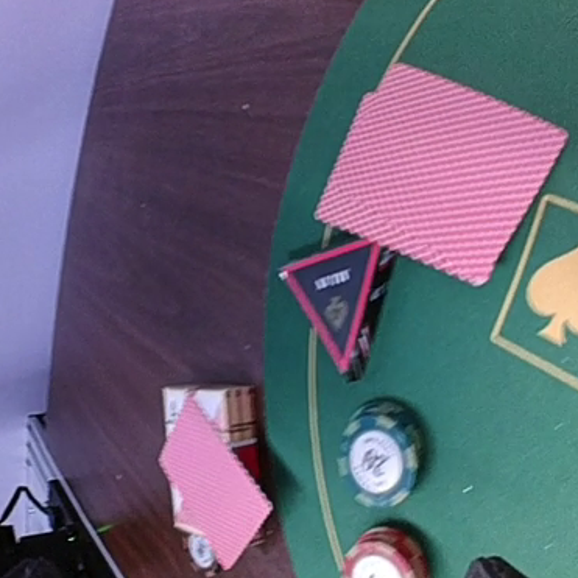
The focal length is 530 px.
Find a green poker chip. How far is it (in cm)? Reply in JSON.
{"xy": [379, 452], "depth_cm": 20.7}
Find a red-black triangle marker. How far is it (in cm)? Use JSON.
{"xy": [337, 284], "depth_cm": 22.5}
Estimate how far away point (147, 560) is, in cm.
40.0
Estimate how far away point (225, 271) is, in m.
0.310
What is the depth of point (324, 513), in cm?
24.4
